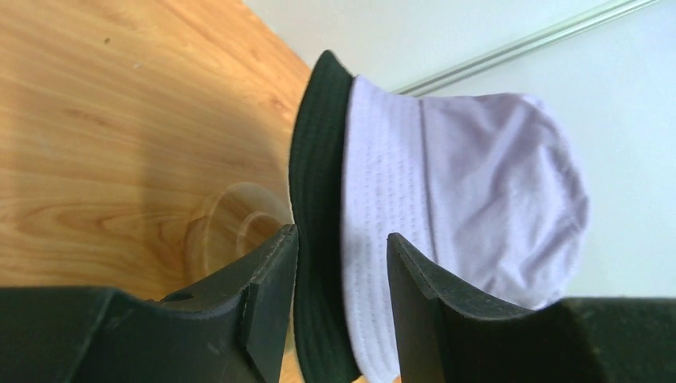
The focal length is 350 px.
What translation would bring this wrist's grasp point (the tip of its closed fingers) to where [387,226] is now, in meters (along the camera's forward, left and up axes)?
(0.019, -0.022, 0.003)

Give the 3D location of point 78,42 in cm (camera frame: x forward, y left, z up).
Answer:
(22.0, 17.2, 9.9)

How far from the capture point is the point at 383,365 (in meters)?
0.17

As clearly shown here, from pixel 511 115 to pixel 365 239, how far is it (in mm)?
115

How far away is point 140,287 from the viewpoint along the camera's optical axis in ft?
0.68

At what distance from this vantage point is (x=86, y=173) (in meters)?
0.20

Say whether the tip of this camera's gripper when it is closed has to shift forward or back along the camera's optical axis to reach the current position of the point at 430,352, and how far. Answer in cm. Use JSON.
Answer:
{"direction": "back", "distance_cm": 7.5}

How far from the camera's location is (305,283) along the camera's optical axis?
15.3 centimetres

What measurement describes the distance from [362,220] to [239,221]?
0.528 feet

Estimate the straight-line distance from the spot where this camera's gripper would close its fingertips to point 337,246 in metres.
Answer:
0.02

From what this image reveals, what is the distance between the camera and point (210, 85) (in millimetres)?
343

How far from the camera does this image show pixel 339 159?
6.85 inches

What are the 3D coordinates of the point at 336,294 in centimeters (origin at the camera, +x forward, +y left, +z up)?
(16.2, 0.4, -4.7)

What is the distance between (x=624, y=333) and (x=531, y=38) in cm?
91.6

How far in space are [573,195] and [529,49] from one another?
0.74 metres

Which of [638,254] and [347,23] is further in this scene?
[638,254]

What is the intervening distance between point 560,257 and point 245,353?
17.7 cm

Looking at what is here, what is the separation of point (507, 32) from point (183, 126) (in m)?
0.73

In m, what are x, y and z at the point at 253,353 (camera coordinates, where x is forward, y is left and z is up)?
(0.079, 0.021, -0.037)

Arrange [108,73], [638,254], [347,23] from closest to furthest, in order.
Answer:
1. [108,73]
2. [347,23]
3. [638,254]

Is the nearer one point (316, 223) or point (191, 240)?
point (316, 223)

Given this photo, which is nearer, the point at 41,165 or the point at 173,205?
the point at 41,165

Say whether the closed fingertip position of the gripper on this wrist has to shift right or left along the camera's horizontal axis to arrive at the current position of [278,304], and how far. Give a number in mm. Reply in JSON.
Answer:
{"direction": "left", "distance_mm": 20}

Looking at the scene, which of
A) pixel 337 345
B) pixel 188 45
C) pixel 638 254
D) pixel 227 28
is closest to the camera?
pixel 337 345

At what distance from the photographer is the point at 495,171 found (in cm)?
18.7

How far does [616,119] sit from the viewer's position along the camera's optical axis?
719 millimetres

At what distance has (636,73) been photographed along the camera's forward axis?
712 mm
